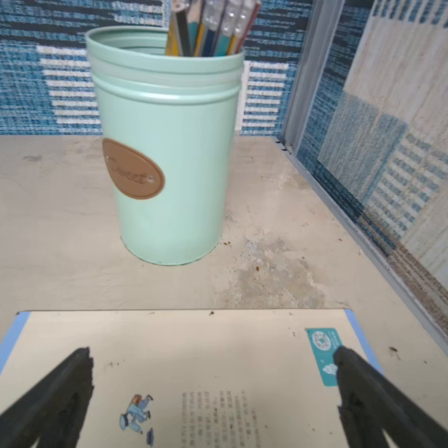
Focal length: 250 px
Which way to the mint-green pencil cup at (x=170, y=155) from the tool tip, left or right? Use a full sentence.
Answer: Measured against the claw, the mint-green pencil cup at (x=170, y=155) lies left.
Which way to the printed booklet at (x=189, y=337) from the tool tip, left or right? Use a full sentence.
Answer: Measured against the claw, the printed booklet at (x=189, y=337) lies left.
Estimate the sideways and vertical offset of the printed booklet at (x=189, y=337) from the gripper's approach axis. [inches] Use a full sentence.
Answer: To line the gripper up with the printed booklet at (x=189, y=337) in its own frame, it should move 0.7 inches left and 2.6 inches down.
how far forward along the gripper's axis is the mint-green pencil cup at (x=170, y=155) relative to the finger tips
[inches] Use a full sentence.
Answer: For the fingertips to be even with the mint-green pencil cup at (x=170, y=155), the arm must advance 4.2 inches.
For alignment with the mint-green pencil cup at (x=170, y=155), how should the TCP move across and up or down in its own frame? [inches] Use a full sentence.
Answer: The alignment correction needed for the mint-green pencil cup at (x=170, y=155) in the gripper's own frame is 1.2 inches left and 2.0 inches up.
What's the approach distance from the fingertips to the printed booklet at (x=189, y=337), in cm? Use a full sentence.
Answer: The approach depth from the fingertips to the printed booklet at (x=189, y=337) is about 6.7 centimeters.
